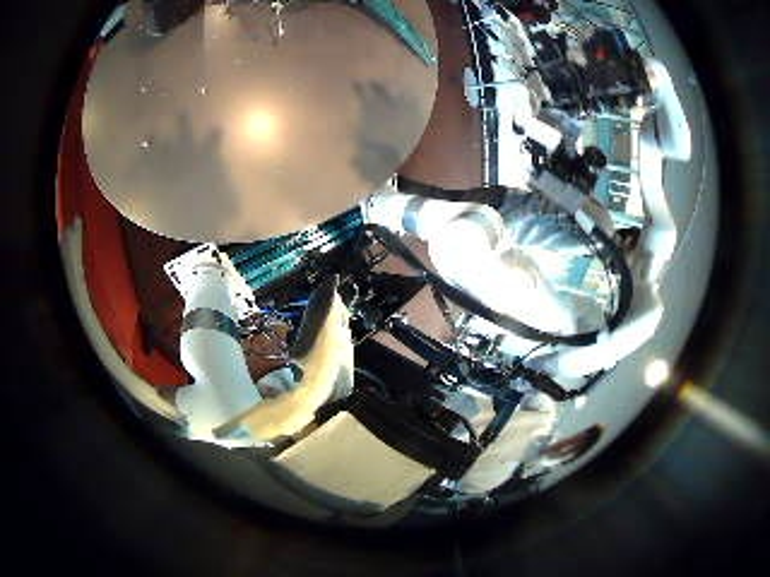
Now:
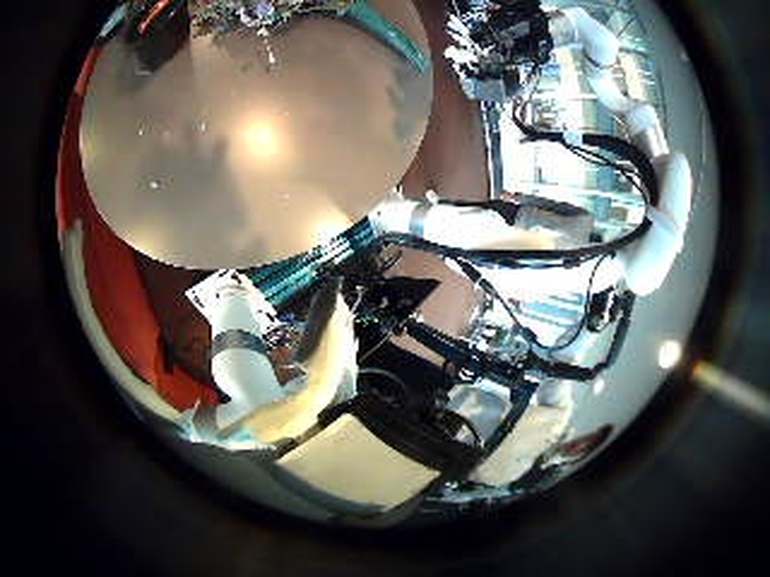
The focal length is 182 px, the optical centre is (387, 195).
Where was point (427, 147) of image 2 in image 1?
[423, 145]
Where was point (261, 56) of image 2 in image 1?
[271, 30]
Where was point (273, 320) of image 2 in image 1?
[251, 306]
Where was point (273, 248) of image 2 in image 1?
[261, 226]
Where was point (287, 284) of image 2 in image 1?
[269, 269]
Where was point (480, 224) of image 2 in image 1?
moved
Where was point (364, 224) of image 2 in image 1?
[355, 215]
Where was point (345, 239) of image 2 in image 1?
[333, 227]
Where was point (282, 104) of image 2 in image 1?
[286, 81]
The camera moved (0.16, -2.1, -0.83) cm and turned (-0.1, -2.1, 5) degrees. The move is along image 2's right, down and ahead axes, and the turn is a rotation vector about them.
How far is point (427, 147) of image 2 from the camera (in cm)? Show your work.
Same point in image 1: (423, 145)
Lens distortion: small
With the camera's turn undone = (423, 145) rotated by (0.1, 2.1, -5) degrees = (425, 141)
Parallax in y = 141 - 147 = -6 px, too small to triangulate
Estimated depth ≈ 180.5 cm
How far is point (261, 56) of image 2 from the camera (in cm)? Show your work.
Same point in image 1: (271, 30)
Lens distortion: too large to triangulate
Estimated depth ≈ 20.6 cm
